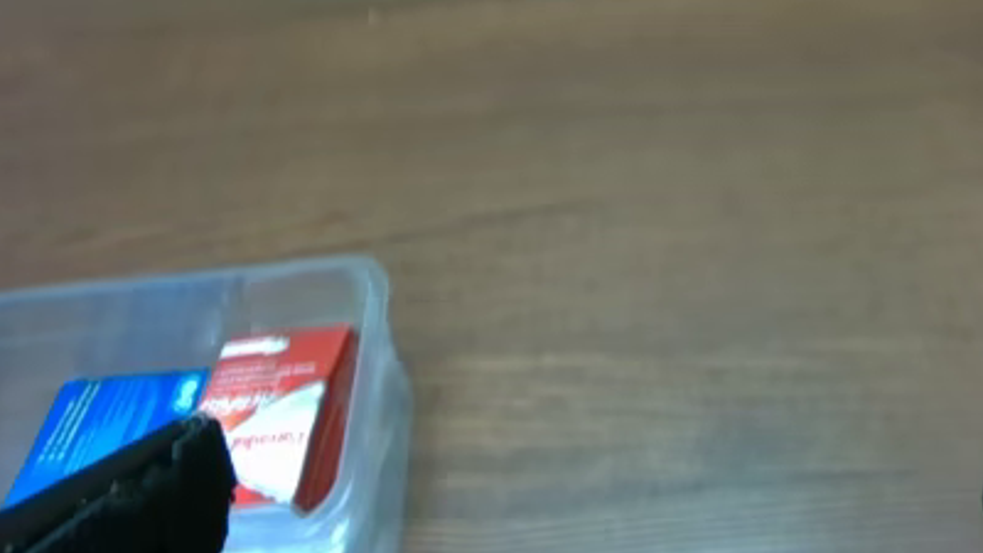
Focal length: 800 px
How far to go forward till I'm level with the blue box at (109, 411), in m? Roughly 0.248 m.
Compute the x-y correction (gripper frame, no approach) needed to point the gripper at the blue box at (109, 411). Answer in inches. Shift 10.0 in to the left and 8.4 in down.
